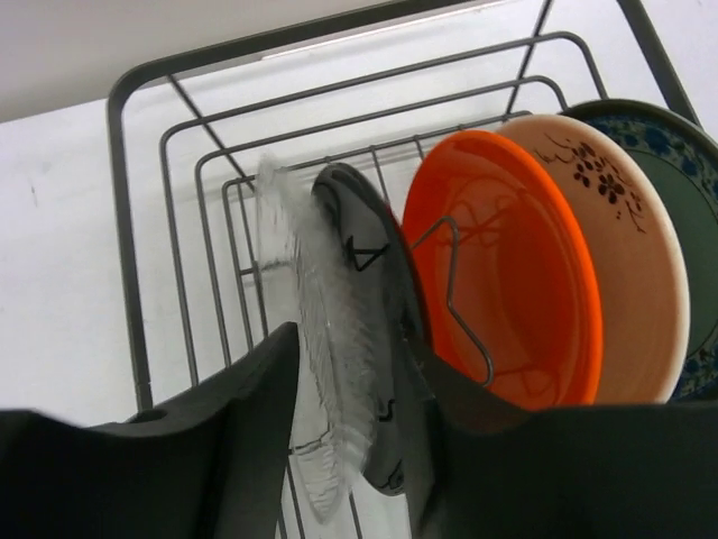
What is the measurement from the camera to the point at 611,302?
16.1 cm

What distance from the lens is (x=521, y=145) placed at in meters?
0.195

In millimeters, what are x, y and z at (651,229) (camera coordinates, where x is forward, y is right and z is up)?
(145, 96, 14)

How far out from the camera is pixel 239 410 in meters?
0.078

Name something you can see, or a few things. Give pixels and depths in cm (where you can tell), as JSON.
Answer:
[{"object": "black plate", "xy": [365, 258], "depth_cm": 17.1}, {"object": "clear plate", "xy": [309, 336]}]

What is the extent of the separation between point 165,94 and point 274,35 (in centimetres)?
16.9

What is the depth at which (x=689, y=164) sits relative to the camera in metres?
0.166

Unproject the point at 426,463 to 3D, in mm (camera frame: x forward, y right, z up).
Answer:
(71, 11, -31)

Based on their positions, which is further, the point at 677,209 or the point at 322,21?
the point at 322,21

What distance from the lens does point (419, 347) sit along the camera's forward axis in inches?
4.47

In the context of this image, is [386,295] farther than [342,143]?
No

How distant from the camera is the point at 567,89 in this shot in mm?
314

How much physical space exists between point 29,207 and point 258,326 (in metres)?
0.192

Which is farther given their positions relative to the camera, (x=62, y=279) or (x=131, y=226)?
(x=62, y=279)

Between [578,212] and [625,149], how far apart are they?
0.044 metres

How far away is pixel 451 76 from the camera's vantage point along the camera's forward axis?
0.319m

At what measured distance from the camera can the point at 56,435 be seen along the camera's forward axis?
3.6 centimetres

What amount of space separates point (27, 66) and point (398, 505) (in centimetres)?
37.4
